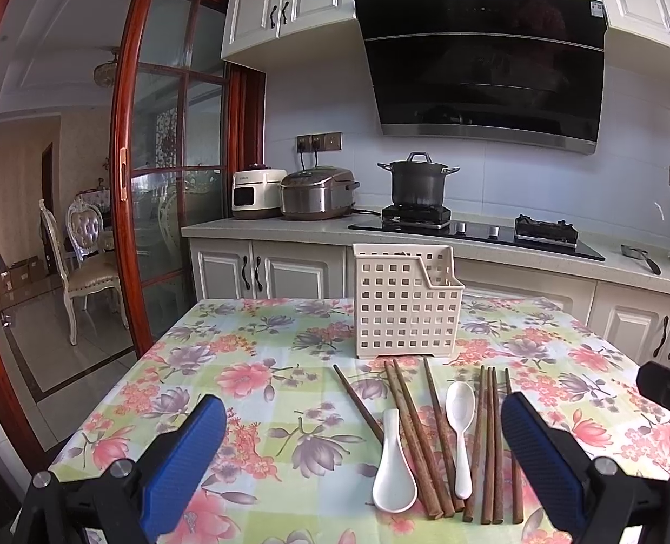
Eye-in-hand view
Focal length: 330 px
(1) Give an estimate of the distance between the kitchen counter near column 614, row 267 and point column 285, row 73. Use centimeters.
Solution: Approximately 175.4 cm.
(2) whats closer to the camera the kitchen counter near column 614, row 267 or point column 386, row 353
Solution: Closer: point column 386, row 353
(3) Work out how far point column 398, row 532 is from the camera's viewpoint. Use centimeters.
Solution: About 19.0 cm from the camera.
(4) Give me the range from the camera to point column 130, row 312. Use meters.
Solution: Roughly 1.262 m.
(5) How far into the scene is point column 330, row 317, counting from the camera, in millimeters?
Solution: Roughly 600 mm from the viewpoint.
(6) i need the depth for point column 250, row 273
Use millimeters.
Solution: 1231 mm.
